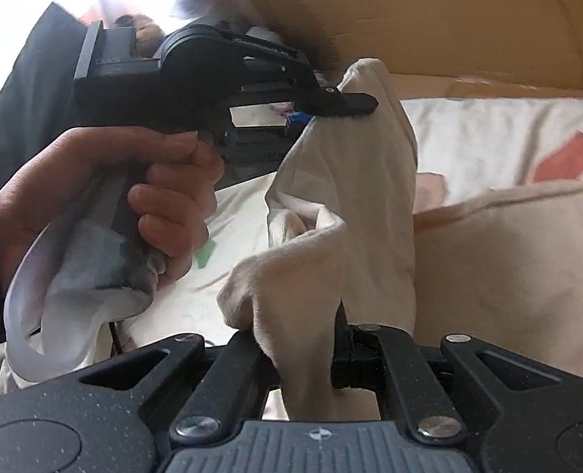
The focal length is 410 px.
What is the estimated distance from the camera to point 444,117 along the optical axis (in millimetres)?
486

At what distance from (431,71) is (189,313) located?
20.58 inches

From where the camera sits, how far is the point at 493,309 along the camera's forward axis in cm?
29.2

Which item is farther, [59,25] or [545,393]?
[59,25]

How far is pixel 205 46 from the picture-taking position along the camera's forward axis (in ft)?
0.697

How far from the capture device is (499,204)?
0.351m

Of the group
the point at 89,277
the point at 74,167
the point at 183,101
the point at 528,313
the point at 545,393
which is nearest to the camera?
the point at 545,393

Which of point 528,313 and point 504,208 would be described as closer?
point 528,313

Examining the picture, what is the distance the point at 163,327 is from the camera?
0.536m

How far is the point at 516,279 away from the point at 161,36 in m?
0.967

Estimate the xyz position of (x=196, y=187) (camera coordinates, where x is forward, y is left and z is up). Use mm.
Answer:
(209, 49, 25)

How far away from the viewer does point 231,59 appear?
0.729 ft

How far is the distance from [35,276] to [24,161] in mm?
803

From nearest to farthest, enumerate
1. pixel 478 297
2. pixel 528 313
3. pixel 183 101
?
pixel 183 101
pixel 528 313
pixel 478 297

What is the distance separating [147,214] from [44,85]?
0.821 m

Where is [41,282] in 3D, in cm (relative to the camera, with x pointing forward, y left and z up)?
(16.0, 11.1, -2.2)

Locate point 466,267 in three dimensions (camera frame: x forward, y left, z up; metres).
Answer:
(0.332, -0.148, -0.028)

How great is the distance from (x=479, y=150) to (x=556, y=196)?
11.6cm

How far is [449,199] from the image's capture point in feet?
1.296

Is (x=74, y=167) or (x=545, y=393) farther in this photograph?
(x=74, y=167)

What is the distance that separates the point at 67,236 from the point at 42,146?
0.775 meters

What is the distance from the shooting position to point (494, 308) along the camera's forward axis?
11.50 inches

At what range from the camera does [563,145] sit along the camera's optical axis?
34.3cm
